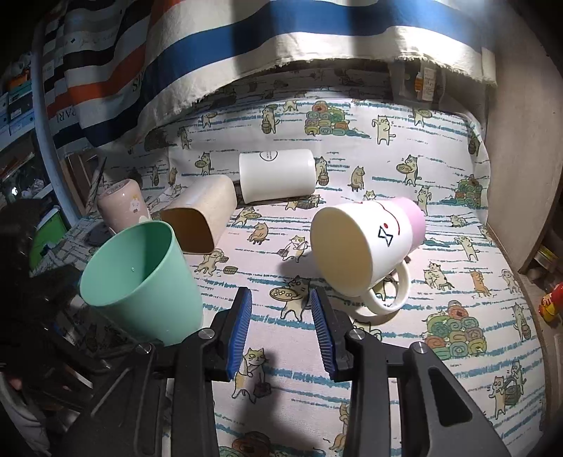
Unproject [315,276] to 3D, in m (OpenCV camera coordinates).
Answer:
(0.034, 0.039, 0.212)

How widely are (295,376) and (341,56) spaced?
41.9 centimetres

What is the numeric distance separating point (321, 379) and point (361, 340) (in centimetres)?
9.0

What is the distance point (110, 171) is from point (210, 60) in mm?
460

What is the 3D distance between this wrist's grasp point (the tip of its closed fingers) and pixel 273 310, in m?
0.065

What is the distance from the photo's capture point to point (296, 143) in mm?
352

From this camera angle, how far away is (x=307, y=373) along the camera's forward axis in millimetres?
137

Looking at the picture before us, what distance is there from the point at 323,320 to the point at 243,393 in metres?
0.099

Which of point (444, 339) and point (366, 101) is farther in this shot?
point (366, 101)

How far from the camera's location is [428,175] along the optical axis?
0.296m

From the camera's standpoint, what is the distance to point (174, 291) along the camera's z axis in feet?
0.431

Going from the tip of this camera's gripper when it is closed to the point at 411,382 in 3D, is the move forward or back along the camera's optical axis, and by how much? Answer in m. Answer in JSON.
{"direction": "back", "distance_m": 0.077}

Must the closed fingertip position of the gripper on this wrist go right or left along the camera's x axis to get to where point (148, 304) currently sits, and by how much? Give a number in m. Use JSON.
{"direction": "left", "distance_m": 0.084}

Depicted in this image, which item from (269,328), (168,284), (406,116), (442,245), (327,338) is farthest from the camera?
(406,116)

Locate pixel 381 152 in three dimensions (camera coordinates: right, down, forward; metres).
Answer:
(0.166, -0.142, 0.312)

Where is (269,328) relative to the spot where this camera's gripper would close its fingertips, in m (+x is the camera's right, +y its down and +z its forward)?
(-0.011, 0.041, 0.042)

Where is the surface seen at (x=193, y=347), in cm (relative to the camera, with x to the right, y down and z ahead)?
(-3.2, 4.1, 6.7)

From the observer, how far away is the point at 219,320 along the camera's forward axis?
0.293 feet

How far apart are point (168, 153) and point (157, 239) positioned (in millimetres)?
357

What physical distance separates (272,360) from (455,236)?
282mm

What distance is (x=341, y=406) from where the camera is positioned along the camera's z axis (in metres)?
0.114

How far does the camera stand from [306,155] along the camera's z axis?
0.995ft

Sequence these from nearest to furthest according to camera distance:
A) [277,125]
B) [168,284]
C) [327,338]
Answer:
[327,338] → [168,284] → [277,125]

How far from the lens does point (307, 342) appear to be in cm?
15.8

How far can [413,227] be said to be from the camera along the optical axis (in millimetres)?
177

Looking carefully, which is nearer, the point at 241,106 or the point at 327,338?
the point at 327,338

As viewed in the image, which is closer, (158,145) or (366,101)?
(366,101)
